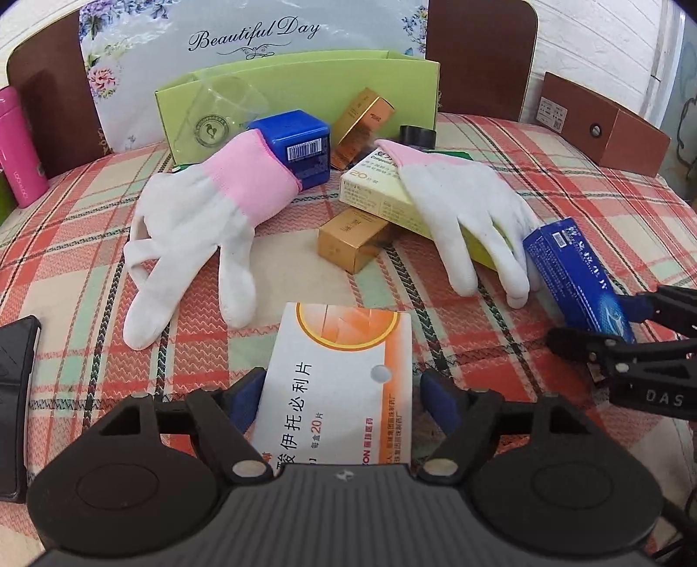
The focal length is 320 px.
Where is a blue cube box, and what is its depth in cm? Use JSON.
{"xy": [296, 136], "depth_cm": 22.6}
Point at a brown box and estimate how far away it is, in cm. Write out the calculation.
Location: (354, 237)
Endpoints: (326, 222), (379, 253)
Size in pixels = √((379 - 326)² + (253 - 222)²) = 61 px
Real size ≈ 4.1 cm
Depth = focal length × real size / size in pixels = 320 × 4.1 / 61 = 21.5 cm
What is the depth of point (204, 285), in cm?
20.1
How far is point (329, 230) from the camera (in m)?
0.201
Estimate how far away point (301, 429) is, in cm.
11.9
